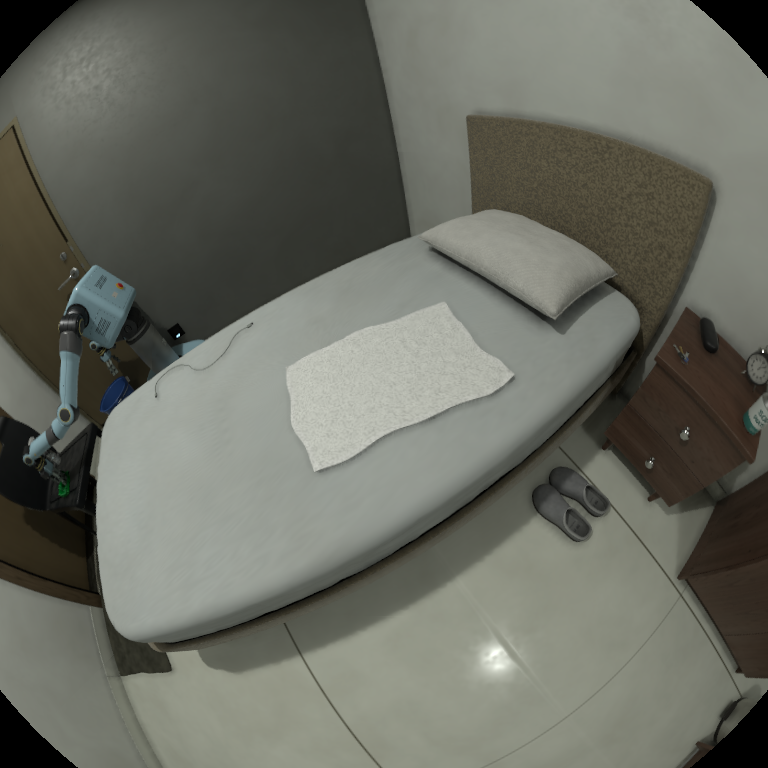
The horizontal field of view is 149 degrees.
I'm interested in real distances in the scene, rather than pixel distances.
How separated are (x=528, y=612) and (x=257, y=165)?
230.4cm

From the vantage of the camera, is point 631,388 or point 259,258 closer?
point 631,388

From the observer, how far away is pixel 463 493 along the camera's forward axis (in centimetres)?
57.1

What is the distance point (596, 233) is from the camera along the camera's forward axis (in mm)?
764

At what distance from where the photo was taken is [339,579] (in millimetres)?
604

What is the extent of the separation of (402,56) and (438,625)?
2.52 m

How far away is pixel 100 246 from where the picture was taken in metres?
0.95

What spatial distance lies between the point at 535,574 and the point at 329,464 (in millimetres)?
781

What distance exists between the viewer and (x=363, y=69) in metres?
1.01

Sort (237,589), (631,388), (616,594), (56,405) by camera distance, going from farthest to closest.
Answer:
(56,405)
(631,388)
(616,594)
(237,589)

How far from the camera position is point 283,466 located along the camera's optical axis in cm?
62.0

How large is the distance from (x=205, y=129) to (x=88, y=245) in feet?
2.89

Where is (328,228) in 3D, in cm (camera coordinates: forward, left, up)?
(169.0, 35.4, 99.3)

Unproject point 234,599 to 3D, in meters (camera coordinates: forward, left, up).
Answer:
(0.444, 0.310, -0.447)

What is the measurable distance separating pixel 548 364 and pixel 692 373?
43.3cm

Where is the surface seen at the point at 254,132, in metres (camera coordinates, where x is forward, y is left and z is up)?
(1.055, 0.684, 1.328)

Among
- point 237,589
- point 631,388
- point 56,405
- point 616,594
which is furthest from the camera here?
point 56,405

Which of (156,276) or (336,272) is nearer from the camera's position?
(336,272)

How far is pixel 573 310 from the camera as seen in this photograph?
2.478 ft

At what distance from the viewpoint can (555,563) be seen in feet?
2.46

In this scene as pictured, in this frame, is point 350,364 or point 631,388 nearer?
point 350,364

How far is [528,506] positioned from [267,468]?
85.4 centimetres

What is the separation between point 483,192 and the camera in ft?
3.70
